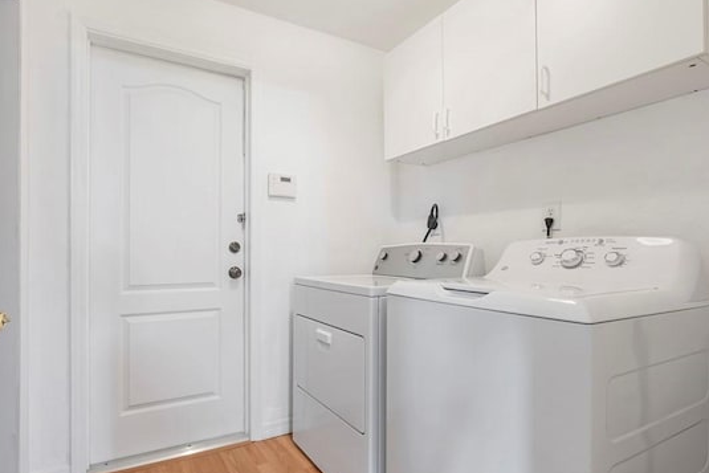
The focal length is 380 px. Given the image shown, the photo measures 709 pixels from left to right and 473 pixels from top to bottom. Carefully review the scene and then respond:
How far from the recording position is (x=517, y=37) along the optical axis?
142cm

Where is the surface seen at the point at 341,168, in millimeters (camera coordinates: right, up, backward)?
(-89, 407, -2303)

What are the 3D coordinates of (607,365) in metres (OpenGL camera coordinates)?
(0.50, -0.26, -0.79)

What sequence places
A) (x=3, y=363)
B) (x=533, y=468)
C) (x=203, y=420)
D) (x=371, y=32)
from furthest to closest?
(x=371, y=32), (x=203, y=420), (x=3, y=363), (x=533, y=468)

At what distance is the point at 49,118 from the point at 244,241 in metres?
0.99

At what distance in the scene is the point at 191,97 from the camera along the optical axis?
1.92m

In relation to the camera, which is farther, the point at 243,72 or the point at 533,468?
the point at 243,72

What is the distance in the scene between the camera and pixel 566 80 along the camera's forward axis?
50.8 inches

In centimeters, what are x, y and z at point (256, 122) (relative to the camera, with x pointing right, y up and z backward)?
(-53, 61, -200)

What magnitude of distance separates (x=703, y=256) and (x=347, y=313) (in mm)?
1164

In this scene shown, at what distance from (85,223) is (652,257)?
6.80 ft

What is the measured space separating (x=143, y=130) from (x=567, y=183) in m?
1.92

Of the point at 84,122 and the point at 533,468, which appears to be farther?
the point at 84,122

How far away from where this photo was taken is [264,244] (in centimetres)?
201

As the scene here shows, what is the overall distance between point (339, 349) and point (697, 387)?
1088mm

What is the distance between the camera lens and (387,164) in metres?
2.49

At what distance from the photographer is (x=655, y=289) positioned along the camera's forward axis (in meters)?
1.06

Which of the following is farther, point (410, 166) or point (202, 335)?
point (410, 166)

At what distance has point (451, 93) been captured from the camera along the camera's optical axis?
66.8 inches

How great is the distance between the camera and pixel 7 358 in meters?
1.27

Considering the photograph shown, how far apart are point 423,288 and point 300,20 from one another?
5.77 feet

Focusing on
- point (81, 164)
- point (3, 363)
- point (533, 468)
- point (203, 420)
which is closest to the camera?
point (533, 468)

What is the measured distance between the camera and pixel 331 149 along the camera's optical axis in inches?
89.4
